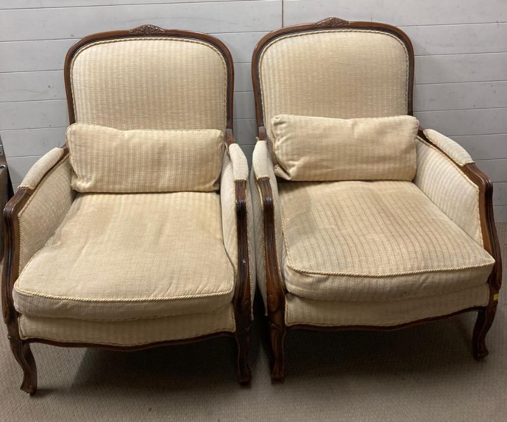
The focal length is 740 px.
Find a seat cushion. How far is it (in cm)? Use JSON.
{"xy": [130, 259], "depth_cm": 210.8}
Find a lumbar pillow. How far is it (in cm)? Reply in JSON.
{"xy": [144, 159], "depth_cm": 241.5}
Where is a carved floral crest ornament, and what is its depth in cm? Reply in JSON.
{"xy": [333, 22], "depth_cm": 255.9}
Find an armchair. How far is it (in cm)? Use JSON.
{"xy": [143, 226], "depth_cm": 227.3}
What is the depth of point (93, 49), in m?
2.50
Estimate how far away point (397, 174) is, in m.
2.50
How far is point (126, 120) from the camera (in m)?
2.52
